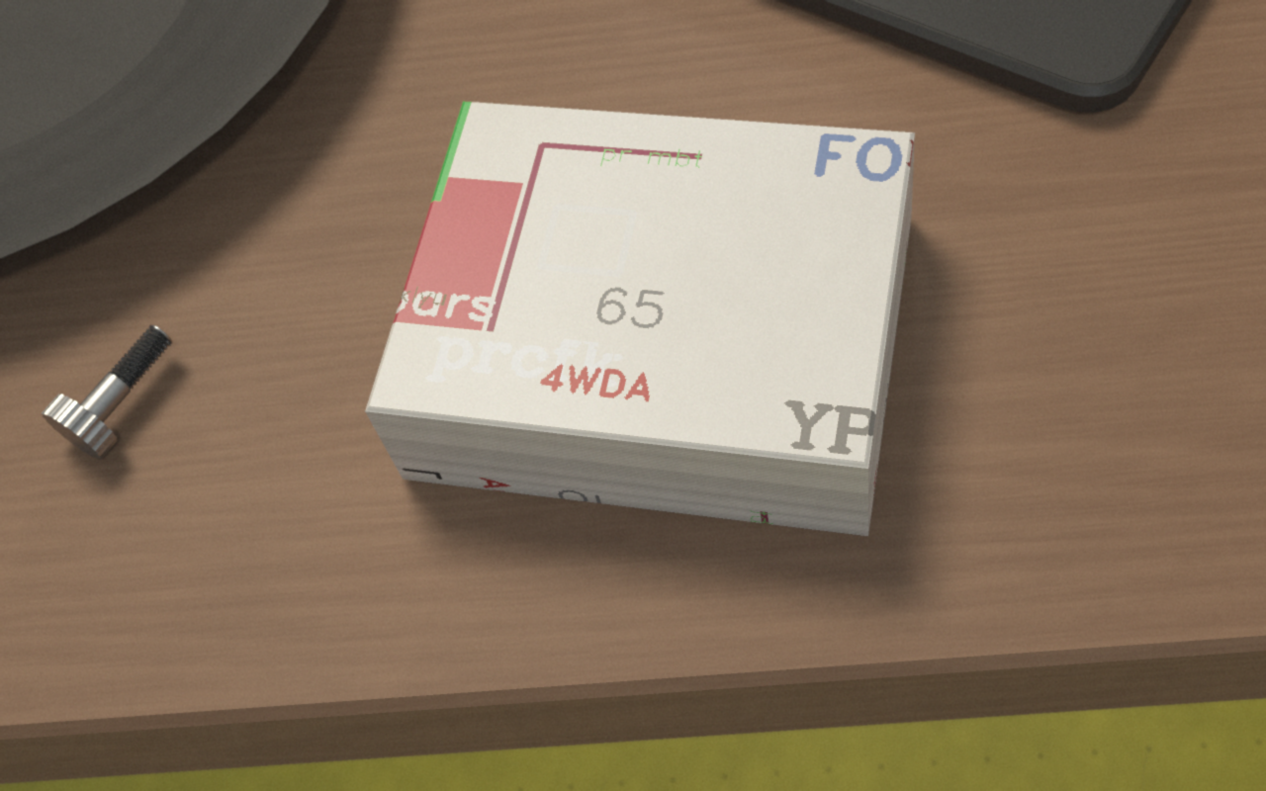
i need the depth for the bolt at (105, 396)
[A] 52 cm
[B] 31 cm
[B] 31 cm
Is it the case that the spot at pixel (662, 281) is closer to the camera than the spot at pixel (881, 26)?
[A] No
[B] Yes
[B] Yes
From where the camera stands, is the box at (654, 314) or the spot at pixel (834, 24) closer?
[A] the spot at pixel (834, 24)
[B] the box at (654, 314)
[B] the box at (654, 314)
